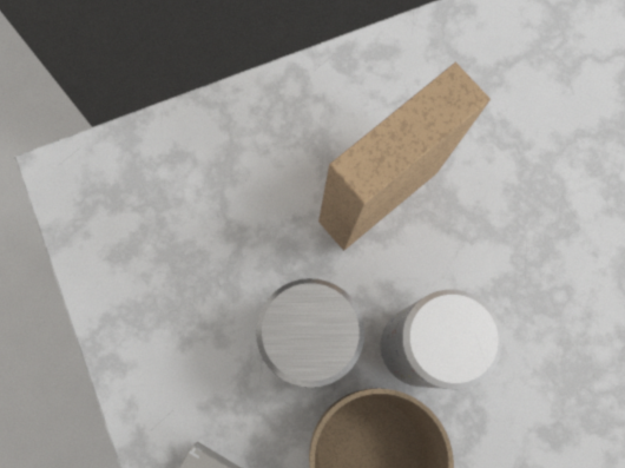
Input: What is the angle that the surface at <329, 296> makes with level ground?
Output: 1 deg
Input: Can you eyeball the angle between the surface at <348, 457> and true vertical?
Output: 90 deg
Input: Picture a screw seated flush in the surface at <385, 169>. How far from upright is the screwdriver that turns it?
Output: 0 deg
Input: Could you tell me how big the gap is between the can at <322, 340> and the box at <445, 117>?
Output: 0.04m
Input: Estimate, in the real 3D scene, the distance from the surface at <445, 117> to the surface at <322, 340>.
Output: 0.17m
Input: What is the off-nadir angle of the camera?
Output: 12 deg
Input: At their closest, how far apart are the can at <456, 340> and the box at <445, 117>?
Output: 0.07m
